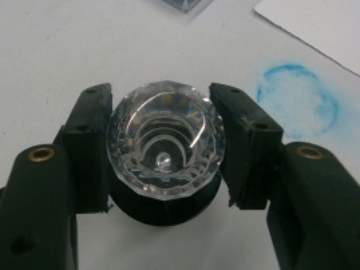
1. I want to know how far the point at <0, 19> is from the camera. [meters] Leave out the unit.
0.200
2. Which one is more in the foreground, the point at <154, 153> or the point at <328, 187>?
point at <328, 187>
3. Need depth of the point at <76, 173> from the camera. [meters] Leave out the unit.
0.081
